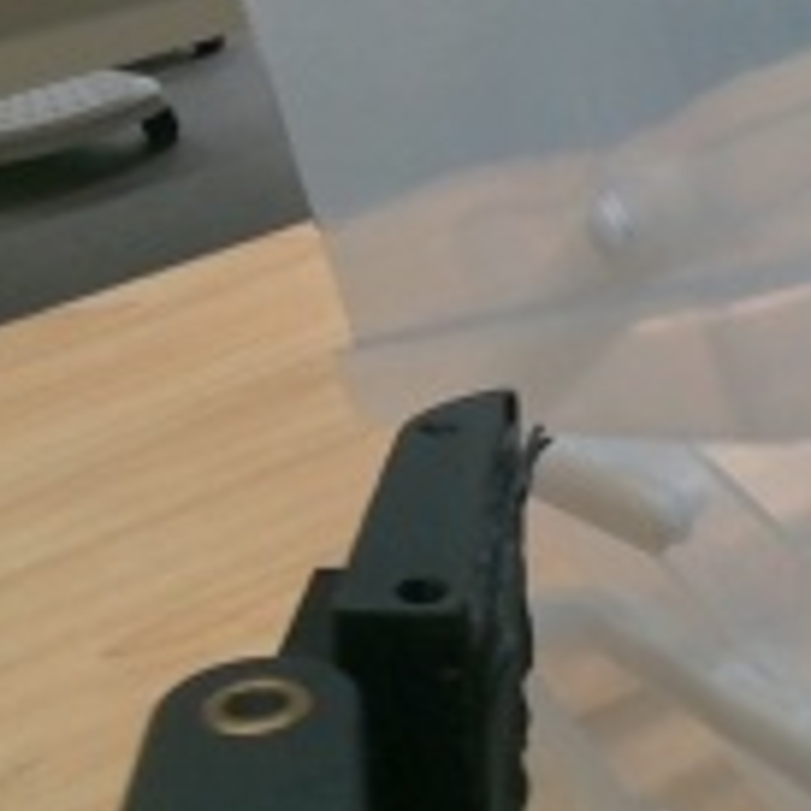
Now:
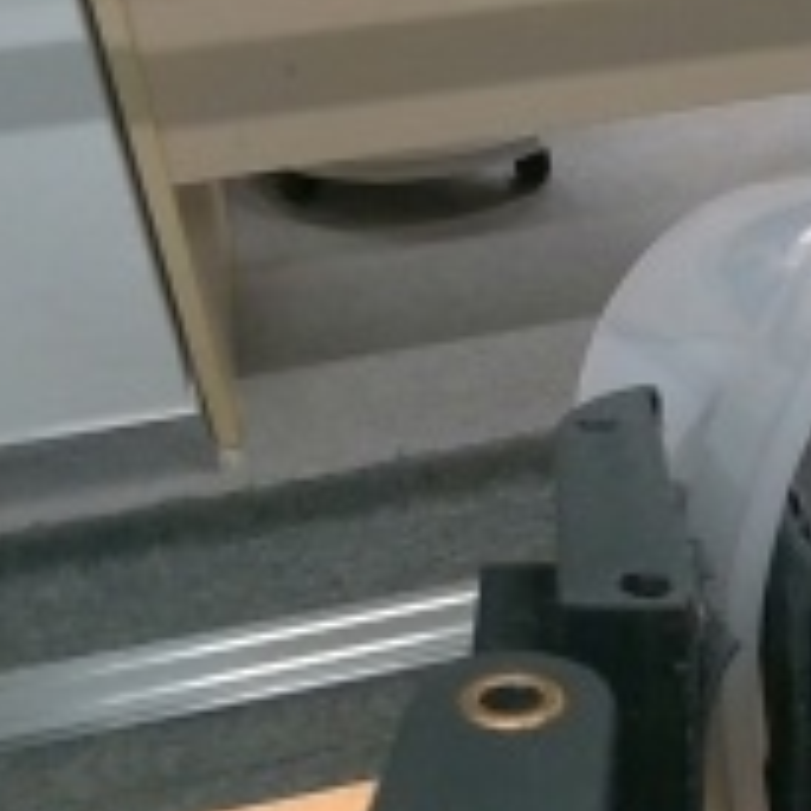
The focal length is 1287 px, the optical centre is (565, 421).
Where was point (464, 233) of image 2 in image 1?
[106, 197]
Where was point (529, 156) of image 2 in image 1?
[155, 116]
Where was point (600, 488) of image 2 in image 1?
on the gripper
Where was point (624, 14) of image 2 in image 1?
out of view
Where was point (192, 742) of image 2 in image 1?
out of view
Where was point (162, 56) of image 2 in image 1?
out of view
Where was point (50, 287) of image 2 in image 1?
out of view
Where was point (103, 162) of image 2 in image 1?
out of view
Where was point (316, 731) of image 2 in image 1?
hidden
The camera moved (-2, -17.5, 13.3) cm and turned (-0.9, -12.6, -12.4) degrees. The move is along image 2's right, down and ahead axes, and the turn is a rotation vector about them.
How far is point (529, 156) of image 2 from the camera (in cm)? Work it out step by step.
Same point in image 1: (155, 116)
Lens distortion: small
With the camera's turn undone = (155, 116) rotated by (0.9, 12.6, 12.4) degrees = (521, 58)
Parallax in y = 58 - 156 = -98 px
Pixels from centre = 58 - 421 = -363 px
Depth = (focal length * move down - pixels from centre * move ahead) / parallax = (1287 * (-17.5) - (-363) * 13.3) / (-98) = (-22522.5 - (-4827.9)) / (-98) = -17694.6 / (-98) = 180.6 cm
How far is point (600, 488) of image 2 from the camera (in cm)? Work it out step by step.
Same point in image 1: it moves with the camera, so can't triangulate
Estimated depth ≈ 9.3 cm
